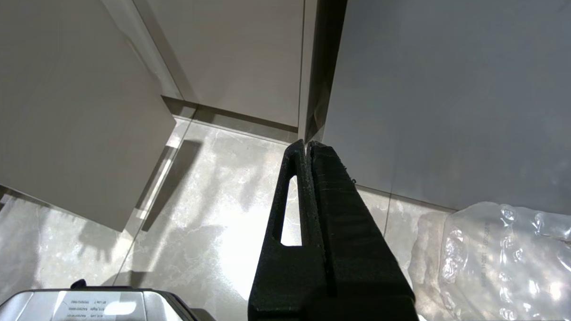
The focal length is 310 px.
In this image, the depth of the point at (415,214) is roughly 0.792 metres.
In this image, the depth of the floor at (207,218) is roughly 0.792 metres.
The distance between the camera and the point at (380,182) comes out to 0.753 metres.
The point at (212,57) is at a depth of 0.628 metres.
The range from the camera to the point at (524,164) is 0.514 metres.
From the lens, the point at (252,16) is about 0.501 metres away.
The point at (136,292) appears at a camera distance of 0.508 metres.
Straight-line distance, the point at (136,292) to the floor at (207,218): 0.298 metres.
